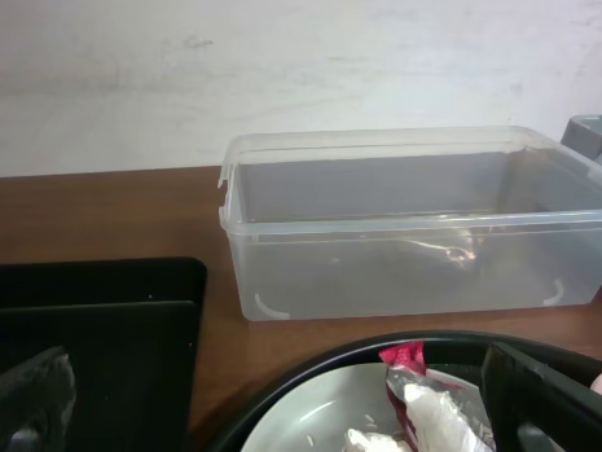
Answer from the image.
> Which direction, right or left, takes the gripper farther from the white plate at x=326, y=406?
left
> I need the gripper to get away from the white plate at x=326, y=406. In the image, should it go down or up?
up
